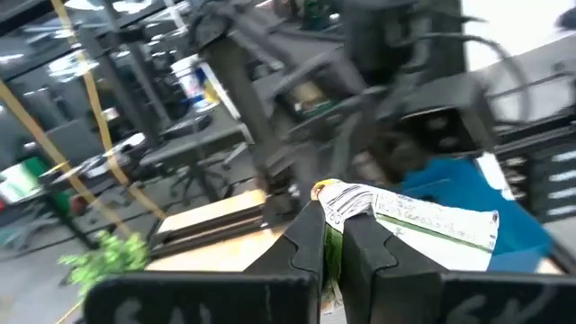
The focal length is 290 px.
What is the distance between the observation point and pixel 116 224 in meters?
3.05

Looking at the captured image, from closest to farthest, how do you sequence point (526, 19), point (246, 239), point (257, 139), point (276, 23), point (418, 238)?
point (418, 238)
point (276, 23)
point (257, 139)
point (246, 239)
point (526, 19)

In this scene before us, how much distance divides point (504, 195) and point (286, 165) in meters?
0.35

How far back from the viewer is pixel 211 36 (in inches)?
17.06

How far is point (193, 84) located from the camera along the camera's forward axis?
119.2 centimetres

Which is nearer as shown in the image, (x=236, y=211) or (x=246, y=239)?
(x=246, y=239)

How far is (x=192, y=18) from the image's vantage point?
0.43 metres

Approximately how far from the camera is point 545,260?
373 millimetres

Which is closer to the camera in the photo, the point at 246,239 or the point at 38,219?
the point at 246,239

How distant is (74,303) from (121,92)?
206.1cm

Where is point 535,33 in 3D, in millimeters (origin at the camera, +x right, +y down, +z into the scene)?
(2346, -1253, 2757)

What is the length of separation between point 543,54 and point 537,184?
319.8 centimetres

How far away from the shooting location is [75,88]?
3.28 metres

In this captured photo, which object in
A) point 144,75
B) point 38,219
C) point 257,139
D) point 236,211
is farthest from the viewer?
point 38,219

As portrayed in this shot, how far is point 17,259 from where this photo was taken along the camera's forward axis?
10.461ft

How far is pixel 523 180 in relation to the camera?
564 mm

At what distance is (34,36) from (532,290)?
13.936ft

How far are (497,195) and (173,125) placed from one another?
3.225 ft

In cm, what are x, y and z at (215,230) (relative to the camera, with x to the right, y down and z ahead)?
(-17.6, 15.5, 68.2)

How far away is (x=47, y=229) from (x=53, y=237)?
0.43 meters

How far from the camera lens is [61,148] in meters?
3.08

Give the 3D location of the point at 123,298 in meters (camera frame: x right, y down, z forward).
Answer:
(-0.021, 0.017, 0.036)

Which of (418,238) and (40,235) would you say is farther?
(40,235)
